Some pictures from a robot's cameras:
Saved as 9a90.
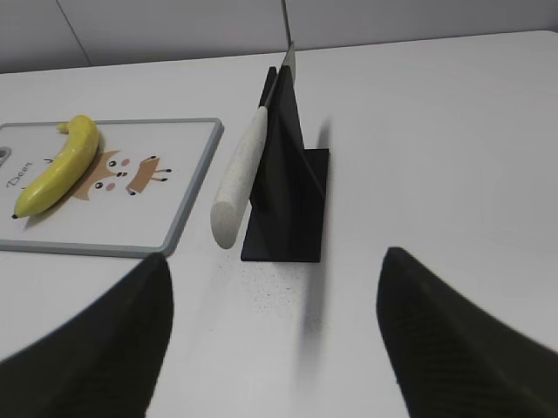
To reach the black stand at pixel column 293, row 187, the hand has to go right.
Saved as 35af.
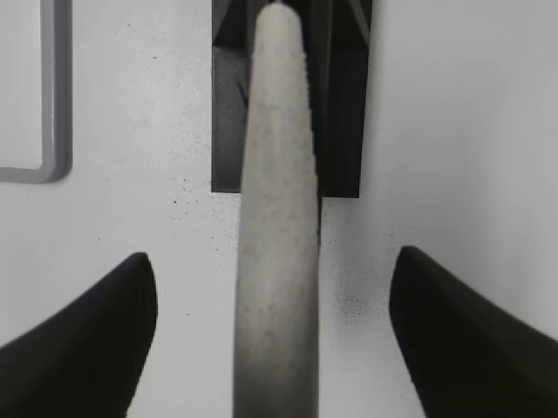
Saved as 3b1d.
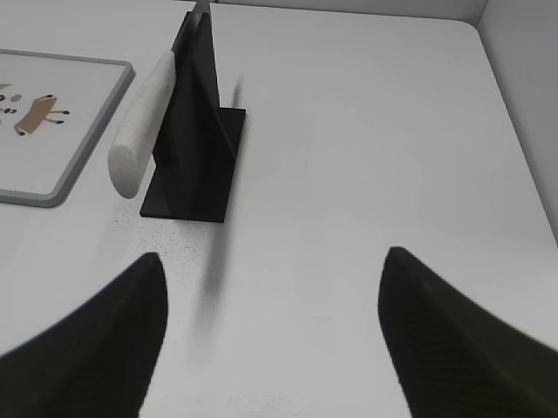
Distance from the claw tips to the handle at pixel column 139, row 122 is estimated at 17.9 centimetres.
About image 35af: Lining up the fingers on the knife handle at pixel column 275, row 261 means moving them 0.1 centimetres to the left and 2.4 centimetres up.
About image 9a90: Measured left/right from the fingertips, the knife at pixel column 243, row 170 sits 1.9 centimetres to the left.
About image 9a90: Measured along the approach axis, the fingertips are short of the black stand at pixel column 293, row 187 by 29.2 centimetres.
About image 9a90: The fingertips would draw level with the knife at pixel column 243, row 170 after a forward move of 17.3 centimetres.
